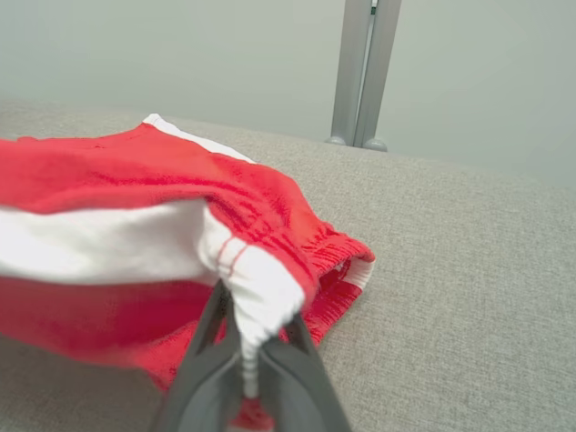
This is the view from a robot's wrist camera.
Question: How far does the point at (505, 51) sit from the point at (276, 111)? In cm, please. Leave out the unit.
Answer: 32.2

Question: depth check: the point at (228, 94) beyond the point at (505, 51)?
Answer: yes

Question: What's the depth to the point at (83, 60)? In cm, please. Leave out the unit.
Answer: 79.2

Question: Need depth of the point at (276, 111) from the camera. In cm, please. Leave out the unit.
Answer: 75.4

Question: Under 100 centimeters from the camera, the point at (480, 133)?
Answer: yes

